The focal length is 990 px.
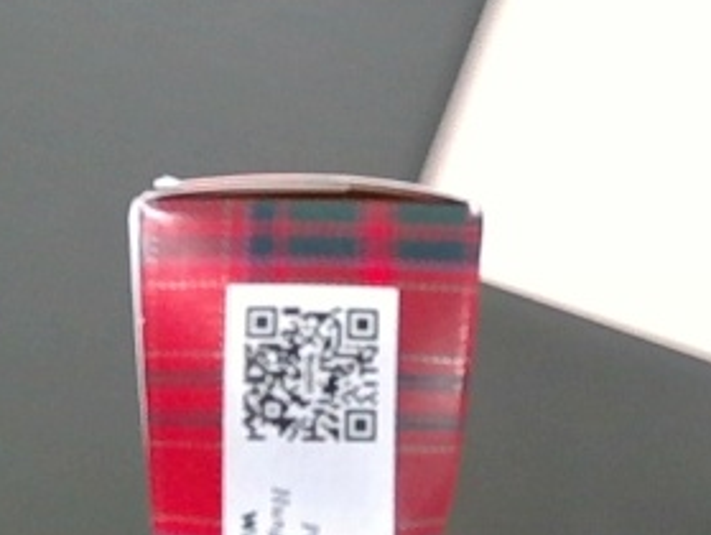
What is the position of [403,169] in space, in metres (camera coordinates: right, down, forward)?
(0.027, -0.054, 0.553)

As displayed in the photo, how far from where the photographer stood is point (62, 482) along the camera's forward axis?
594 millimetres

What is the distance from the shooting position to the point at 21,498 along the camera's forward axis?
597 millimetres

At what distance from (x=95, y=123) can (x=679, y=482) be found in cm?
40.4

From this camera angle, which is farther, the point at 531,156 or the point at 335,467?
the point at 531,156

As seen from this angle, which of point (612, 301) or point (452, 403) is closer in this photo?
point (452, 403)

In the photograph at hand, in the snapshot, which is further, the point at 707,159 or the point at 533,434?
the point at 533,434

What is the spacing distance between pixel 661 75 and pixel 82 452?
39.8 centimetres

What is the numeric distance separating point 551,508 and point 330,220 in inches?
20.50

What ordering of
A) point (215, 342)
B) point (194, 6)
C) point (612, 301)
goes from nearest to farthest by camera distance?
point (215, 342) → point (194, 6) → point (612, 301)

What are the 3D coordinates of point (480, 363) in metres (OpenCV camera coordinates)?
(0.074, 0.057, 0.580)

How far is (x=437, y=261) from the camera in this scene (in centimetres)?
12.1

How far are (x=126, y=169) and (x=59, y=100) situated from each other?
5.1 cm

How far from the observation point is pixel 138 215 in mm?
122

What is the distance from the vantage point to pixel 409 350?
0.399ft

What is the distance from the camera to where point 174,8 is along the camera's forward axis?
1.746 ft

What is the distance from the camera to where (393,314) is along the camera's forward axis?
12.1 centimetres

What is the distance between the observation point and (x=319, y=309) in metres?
0.12

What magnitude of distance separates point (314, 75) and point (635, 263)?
0.691 ft

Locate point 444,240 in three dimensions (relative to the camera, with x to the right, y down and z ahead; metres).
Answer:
(0.011, -0.003, 0.121)

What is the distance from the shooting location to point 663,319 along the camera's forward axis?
0.57 metres

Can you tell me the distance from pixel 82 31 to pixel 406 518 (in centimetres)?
46.7

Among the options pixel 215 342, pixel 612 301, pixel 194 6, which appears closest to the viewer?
pixel 215 342
